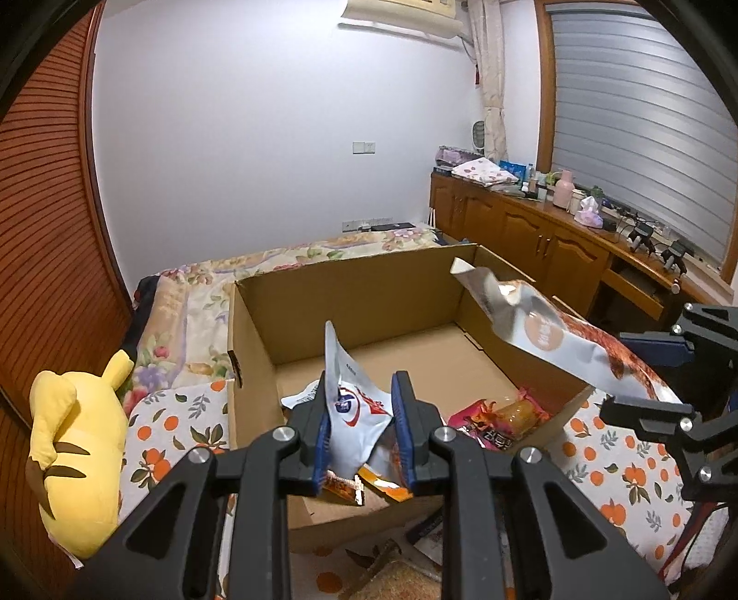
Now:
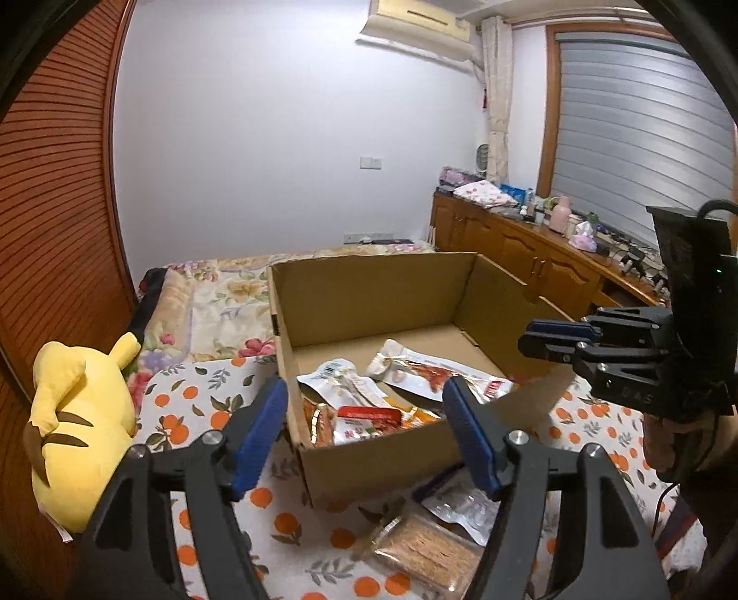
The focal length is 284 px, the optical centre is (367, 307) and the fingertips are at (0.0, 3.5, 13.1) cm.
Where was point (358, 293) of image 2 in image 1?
[340, 301]
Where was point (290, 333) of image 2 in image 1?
[269, 350]
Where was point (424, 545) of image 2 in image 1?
[414, 593]
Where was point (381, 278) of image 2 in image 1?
[367, 282]
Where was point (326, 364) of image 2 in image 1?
[313, 383]
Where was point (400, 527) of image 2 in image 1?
[389, 575]
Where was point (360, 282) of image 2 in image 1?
[341, 289]
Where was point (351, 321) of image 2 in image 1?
[338, 332]
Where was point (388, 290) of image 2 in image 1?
[375, 294]
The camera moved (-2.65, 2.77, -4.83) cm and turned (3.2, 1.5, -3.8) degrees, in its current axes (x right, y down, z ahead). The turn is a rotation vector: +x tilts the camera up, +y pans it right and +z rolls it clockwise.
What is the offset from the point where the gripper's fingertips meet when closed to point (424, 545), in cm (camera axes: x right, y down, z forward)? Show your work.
In image 1: (414, 593)
Lens distortion: too large to triangulate
Depth ~ 15.7 cm
Right of the camera ~ 4.4 cm
Down from the camera ~ 18.3 cm
Offset = (right, down, depth) - fingertips = (4.4, 18.3, 15.7) - (0.0, 3.5, 13.1) = (4.4, 14.8, 2.6) cm
Between the fingers? no
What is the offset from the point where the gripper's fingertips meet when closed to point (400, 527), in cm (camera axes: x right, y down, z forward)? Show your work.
In image 1: (389, 575)
Lens distortion: too large to triangulate
Depth ~ 17.1 cm
Right of the camera ~ 2.6 cm
Down from the camera ~ 17.2 cm
Offset = (right, down, depth) - fingertips = (2.6, 17.2, 17.1) - (0.0, 3.5, 13.1) = (2.6, 13.7, 4.0) cm
Between the fingers? no
